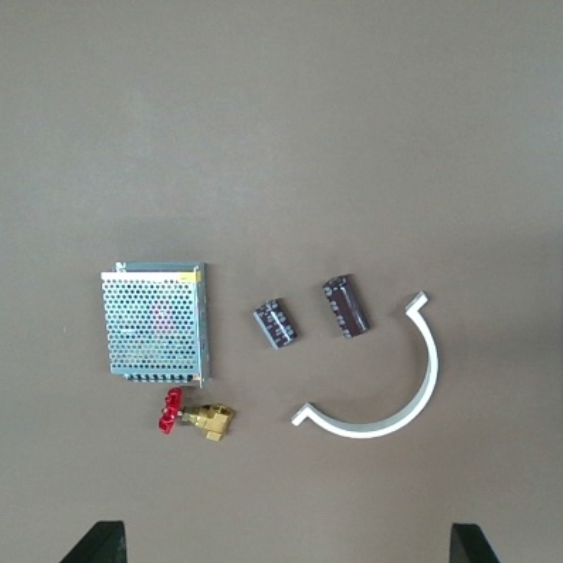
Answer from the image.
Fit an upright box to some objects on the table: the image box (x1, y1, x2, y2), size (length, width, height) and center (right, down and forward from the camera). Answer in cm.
- black capacitor: [323, 275, 370, 338]; [6.4, 3.0, 1.8]; [6.9, 2.5, 58.0] cm
- white curved handle: [291, 292, 440, 438]; [19.6, 9.3, 2.3]; [11.2, 11.1, 58.3] cm
- brass valve: [182, 404, 234, 441]; [5.2, 3.4, 2.2]; [-8.1, 15.6, 61.4] cm

